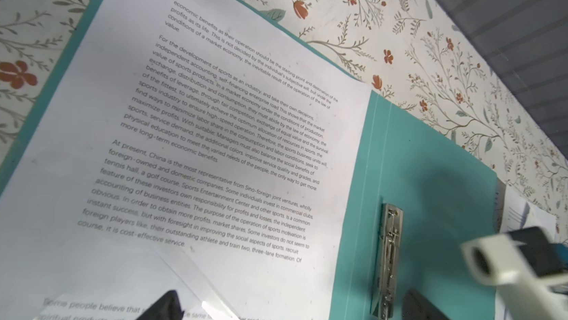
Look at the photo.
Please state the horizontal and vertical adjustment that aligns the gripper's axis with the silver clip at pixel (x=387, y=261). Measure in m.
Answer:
right by 0.095 meters, then down by 0.082 meters
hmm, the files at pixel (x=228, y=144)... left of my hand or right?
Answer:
left
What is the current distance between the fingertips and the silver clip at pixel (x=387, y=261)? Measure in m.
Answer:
0.159 meters
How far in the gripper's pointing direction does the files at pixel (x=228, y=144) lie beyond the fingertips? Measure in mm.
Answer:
97 millimeters
